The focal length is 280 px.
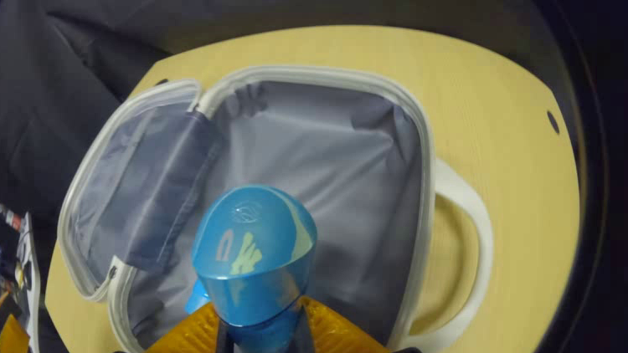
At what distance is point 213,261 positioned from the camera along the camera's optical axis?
75 millimetres

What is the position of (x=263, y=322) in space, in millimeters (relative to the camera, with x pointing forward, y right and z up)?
(89, -17, -62)

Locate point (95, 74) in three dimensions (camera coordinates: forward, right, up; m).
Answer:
(0.442, -0.474, 0.290)

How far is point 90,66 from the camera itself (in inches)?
16.58

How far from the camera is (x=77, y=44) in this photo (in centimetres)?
35.4

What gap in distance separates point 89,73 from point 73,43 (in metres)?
0.103

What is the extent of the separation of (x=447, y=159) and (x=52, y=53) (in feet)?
2.476

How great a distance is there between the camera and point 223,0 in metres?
0.427

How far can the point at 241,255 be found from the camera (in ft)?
0.247

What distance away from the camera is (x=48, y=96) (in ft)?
1.331

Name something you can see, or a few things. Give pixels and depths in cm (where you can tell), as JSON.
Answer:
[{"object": "blue bottle", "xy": [254, 259], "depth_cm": 7.5}, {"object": "suitcase", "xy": [421, 155]}]

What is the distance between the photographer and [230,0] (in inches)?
17.02

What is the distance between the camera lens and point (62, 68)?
0.374m
